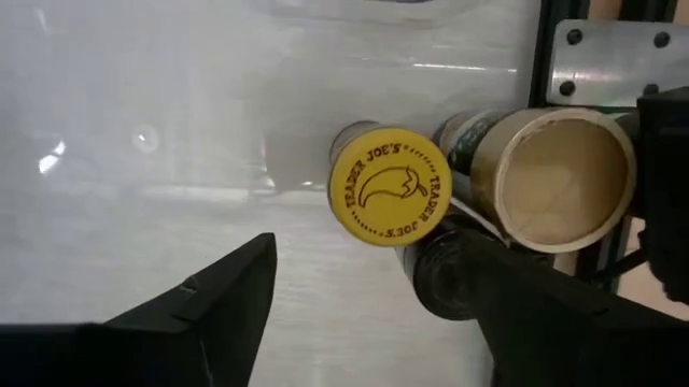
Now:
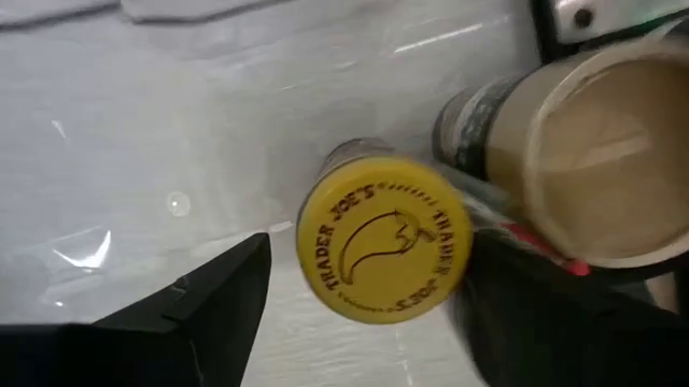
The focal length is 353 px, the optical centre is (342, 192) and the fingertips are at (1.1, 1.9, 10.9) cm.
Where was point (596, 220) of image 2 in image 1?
[530, 213]
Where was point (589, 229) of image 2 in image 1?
[524, 217]
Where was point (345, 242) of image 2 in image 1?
[369, 177]
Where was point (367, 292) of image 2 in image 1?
[370, 217]
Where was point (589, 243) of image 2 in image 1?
[522, 228]
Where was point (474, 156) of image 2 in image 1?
[463, 156]
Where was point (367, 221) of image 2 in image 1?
[389, 167]
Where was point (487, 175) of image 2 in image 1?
[469, 170]
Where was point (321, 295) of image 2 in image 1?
[338, 210]
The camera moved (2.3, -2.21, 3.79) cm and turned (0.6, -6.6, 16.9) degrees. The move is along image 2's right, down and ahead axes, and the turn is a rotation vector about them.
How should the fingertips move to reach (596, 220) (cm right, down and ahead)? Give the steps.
In image 1: (530, 213)
Lens distortion: small
Without the rotation = (530, 213) rotated by (-0.6, 6.6, -16.9) degrees = (584, 152)
Shift in y = 152 - 220 = -68 px
Pixels from centre = 152 - 192 = -40 px
Depth = (focal length · move down - pixels from centre · move ahead) / shift = (353 · (-2.21) - (-40) · 3.79) / (-68) = (-780.13 - (-151.6)) / (-68) = -628.53 / (-68) = 9.2 cm
Right of the camera ≈ 6.8 cm
Down from the camera ≈ 0.8 cm
From the fingertips = (right, down, depth) - fingertips = (6.8, 0.8, 9.2) - (1.1, 1.9, 10.9) = (5.7, -1.1, -1.7) cm
If I closed now, would that point be between the fingertips? no
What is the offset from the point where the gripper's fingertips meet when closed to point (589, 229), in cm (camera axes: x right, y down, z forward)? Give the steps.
In image 1: (524, 217)
Lens distortion: small
Without the rotation = (524, 217) rotated by (-0.6, 6.6, -16.9) degrees = (578, 158)
Shift in y = 158 - 229 = -71 px
Pixels from centre = 158 - 192 = -34 px
Depth = (focal length · move down - pixels from centre · move ahead) / shift = (353 · (-2.21) - (-34) · 3.79) / (-71) = (-780.13 - (-128.86)) / (-71) = -651.27 / (-71) = 9.2 cm
Right of the camera = (x - centre x) · depth / focal length = (589 - 342) · 9.2 / 353 = 6.4 cm
Down from the camera = (y - centre y) · depth / focal length = (229 - 192) · 9.2 / 353 = 1.0 cm
From the fingertips = (right, down, depth) - fingertips = (6.4, 1.0, 9.2) - (1.1, 1.9, 10.9) = (5.3, -0.9, -1.7) cm
If I closed now, would that point be between the fingertips? no
